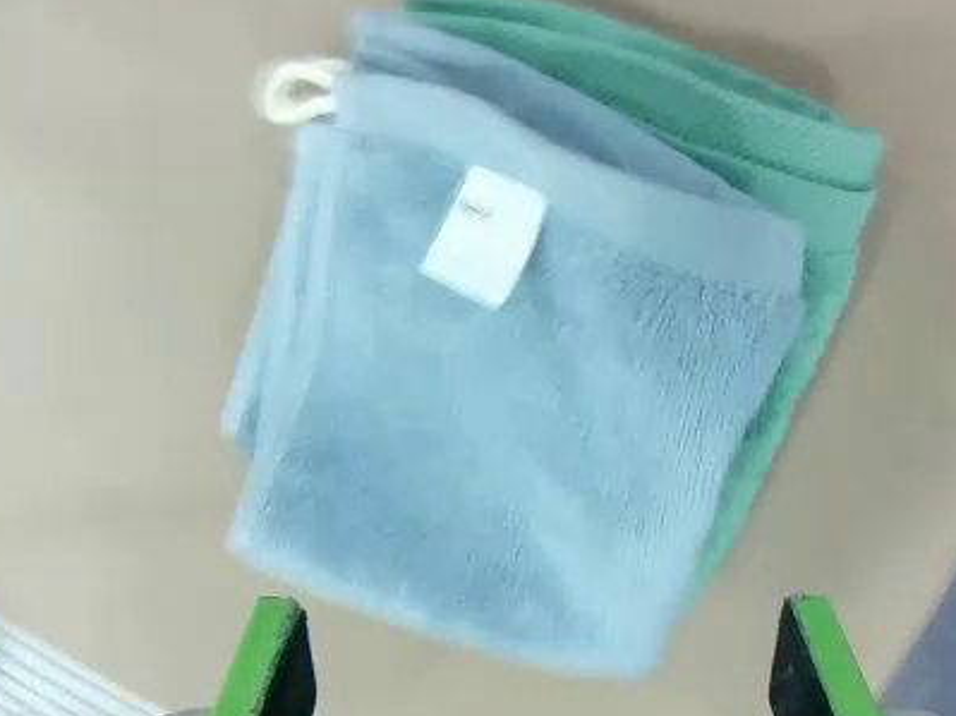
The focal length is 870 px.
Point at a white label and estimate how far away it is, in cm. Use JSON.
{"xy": [485, 235], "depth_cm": 24.9}
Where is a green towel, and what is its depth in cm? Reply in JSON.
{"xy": [791, 166], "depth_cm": 23.9}
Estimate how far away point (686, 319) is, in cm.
24.0
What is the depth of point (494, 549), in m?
0.28
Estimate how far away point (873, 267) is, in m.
0.28
